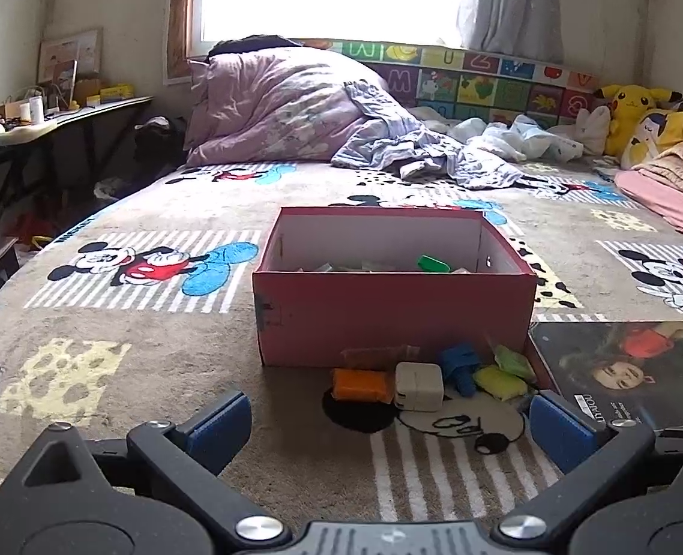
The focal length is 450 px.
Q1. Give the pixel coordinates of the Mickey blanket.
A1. 156,343

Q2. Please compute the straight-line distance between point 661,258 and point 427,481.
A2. 71.4 cm

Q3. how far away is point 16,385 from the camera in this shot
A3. 37.9 cm

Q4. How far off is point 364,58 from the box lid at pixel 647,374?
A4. 167.6 cm

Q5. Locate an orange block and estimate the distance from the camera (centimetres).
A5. 362,384, 39.8 cm

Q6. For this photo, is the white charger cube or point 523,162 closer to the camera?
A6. the white charger cube

